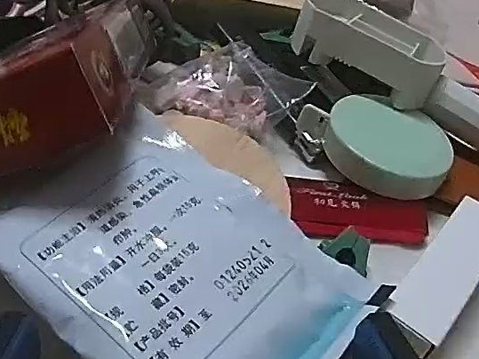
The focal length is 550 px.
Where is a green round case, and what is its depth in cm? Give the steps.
Position in the image: (388, 146)
Edge pixels: (299, 117), (448, 172)
Span in the image = sqrt((448 - 299)^2 + (172 - 117)^2) = 159 px
Actual span: about 5.7 cm
Depth = focal length * actual span / span in the image = 550 * 5.7 / 159 = 19.7 cm
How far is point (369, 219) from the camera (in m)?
0.175
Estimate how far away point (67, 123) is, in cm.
12.4
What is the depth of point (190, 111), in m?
0.188
